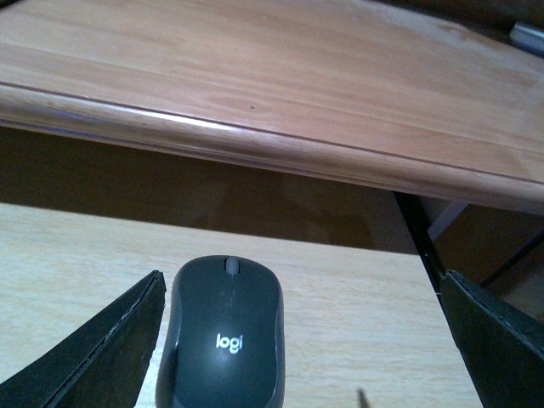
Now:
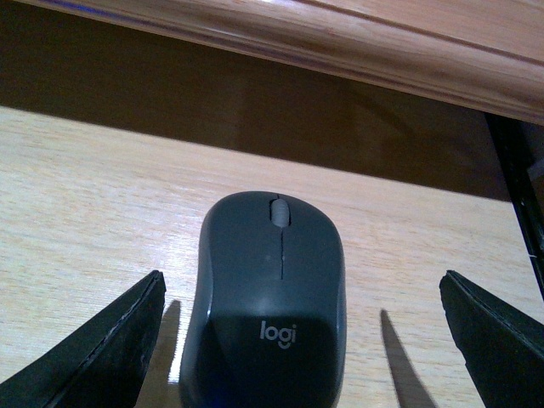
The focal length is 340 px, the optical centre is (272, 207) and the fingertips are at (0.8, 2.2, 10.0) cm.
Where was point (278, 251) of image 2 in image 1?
[230, 288]
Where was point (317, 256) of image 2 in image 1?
[259, 292]
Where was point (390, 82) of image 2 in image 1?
[302, 171]
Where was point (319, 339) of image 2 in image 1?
[260, 348]
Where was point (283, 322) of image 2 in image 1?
[233, 334]
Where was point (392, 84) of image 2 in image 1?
[304, 172]
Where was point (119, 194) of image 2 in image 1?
[108, 264]
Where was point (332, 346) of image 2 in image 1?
[271, 354]
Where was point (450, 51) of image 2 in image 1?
[333, 150]
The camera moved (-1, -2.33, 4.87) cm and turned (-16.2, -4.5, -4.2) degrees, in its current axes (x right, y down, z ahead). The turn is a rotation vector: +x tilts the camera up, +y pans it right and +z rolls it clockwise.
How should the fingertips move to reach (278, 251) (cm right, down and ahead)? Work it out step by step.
In image 1: (230, 288)
Lens distortion: small
Without the rotation = (230, 288) rotated by (16.2, 4.5, 4.2) degrees = (256, 188)
Disparity in y = 188 - 251 = -63 px
Pixels from centre = 188 - 207 = -19 px
Depth = (focal length * move down - pixels from centre * move ahead) / disparity = (340 * (-2.33) - (-19) * 4.87) / (-63) = (-792.2 - (-92.53)) / (-63) = -699.67 / (-63) = 11.1 cm
Right of the camera = (x - centre x) * depth / focal length = (278 - 272) * 11.1 / 340 = 0.2 cm
Down from the camera = (y - centre y) * depth / focal length = (251 - 207) * 11.1 / 340 = 1.4 cm
From the fingertips = (right, down, depth) - fingertips = (0.2, 1.4, 11.1) - (0.8, 2.2, 10.0) = (-0.6, -0.8, 1.1) cm
Between the fingers? maybe
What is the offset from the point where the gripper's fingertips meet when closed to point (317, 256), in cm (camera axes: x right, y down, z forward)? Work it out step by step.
In image 1: (259, 292)
Lens distortion: small
Without the rotation = (259, 292) rotated by (16.2, 4.5, 4.2) degrees = (283, 194)
Disparity in y = 194 - 256 = -62 px
Pixels from centre = 194 - 207 = -13 px
Depth = (focal length * move down - pixels from centre * move ahead) / disparity = (340 * (-2.33) - (-13) * 4.87) / (-62) = (-792.2 - (-63.31)) / (-62) = -728.89 / (-62) = 11.8 cm
Right of the camera = (x - centre x) * depth / focal length = (317 - 272) * 11.8 / 340 = 1.6 cm
Down from the camera = (y - centre y) * depth / focal length = (256 - 207) * 11.8 / 340 = 1.7 cm
From the fingertips = (right, down, depth) - fingertips = (1.6, 1.7, 11.8) - (0.8, 2.2, 10.0) = (0.8, -0.5, 1.8) cm
Between the fingers? no
